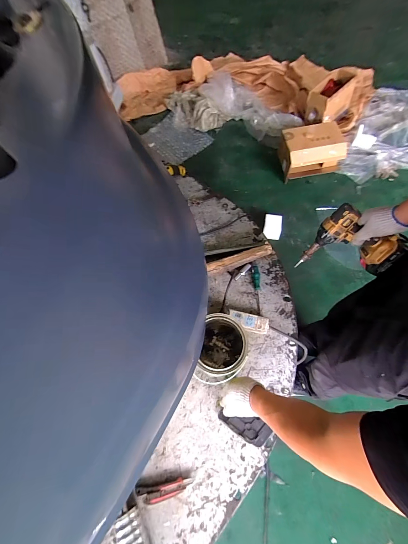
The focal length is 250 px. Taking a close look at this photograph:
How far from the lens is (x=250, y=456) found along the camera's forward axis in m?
0.69

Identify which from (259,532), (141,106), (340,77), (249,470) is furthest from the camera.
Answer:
(141,106)

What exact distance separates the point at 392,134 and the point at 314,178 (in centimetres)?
68.2

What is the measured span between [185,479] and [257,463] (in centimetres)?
20.0

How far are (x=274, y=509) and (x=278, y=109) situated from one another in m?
2.46

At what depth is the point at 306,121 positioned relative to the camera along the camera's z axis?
1779 mm

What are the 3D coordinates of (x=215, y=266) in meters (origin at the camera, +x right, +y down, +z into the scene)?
(0.041, -0.020, 0.856)

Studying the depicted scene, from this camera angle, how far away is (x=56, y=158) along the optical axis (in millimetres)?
291

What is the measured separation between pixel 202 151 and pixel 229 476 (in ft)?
6.29

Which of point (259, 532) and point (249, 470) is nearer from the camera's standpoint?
point (249, 470)

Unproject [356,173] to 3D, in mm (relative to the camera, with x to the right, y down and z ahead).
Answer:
(1010, -651, 1665)

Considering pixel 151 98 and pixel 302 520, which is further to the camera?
pixel 151 98

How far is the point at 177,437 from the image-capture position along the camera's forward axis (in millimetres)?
720

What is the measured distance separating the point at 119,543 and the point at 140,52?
3.04m

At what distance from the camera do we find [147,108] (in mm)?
2163

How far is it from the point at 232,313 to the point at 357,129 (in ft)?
5.96

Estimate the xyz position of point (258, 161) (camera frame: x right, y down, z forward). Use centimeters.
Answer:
(39.2, -79.3, 180.0)

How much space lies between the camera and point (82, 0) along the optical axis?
1387 millimetres

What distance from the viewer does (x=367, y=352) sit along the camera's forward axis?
23.91 inches

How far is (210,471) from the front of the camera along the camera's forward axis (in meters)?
0.68

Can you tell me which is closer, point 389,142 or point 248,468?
point 248,468

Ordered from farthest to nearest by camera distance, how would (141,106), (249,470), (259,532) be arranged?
(141,106) > (259,532) > (249,470)

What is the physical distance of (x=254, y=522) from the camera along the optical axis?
3.396ft
